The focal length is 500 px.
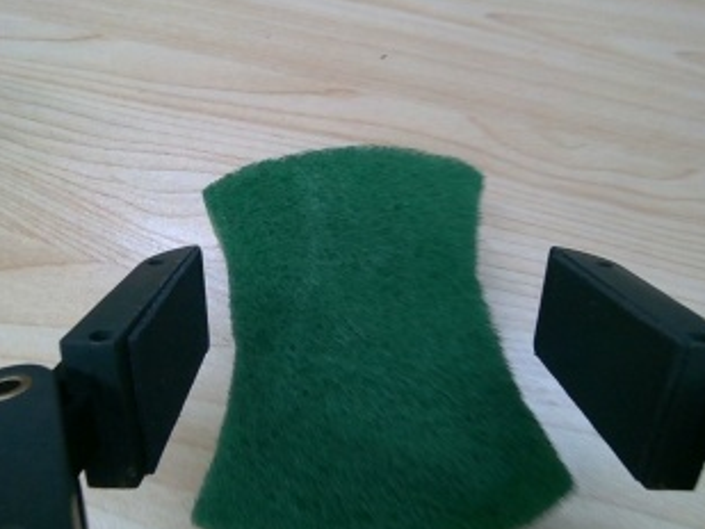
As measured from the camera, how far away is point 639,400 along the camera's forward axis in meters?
0.074

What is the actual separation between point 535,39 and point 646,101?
0.163ft

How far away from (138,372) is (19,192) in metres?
0.135

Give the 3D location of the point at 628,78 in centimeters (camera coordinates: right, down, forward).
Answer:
(10.7, -7.2, 19.5)

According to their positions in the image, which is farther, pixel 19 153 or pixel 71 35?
pixel 71 35

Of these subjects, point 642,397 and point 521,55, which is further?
point 521,55

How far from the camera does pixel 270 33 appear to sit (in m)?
0.206

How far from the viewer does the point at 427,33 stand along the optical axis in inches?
8.14

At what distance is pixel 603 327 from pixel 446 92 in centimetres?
13.1

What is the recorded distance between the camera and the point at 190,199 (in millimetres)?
165

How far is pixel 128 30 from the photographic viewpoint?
20.6 centimetres

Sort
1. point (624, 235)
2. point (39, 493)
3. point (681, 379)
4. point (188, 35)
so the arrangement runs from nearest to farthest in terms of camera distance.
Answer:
point (39, 493) → point (681, 379) → point (624, 235) → point (188, 35)

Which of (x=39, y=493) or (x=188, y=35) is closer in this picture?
(x=39, y=493)

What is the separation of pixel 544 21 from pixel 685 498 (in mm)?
182

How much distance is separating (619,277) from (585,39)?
15.9 cm

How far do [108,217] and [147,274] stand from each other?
0.292 feet

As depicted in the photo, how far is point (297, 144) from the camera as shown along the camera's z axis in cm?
17.7

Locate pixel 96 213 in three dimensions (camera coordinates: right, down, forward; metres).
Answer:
(-0.085, -0.017, 0.162)

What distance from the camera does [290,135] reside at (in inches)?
7.04

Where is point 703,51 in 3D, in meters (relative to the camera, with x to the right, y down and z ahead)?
(0.141, -0.086, 0.203)

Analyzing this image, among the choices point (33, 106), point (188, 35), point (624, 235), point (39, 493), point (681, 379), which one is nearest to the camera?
point (39, 493)

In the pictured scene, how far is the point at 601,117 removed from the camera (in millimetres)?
185

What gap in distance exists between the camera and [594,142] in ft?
0.589
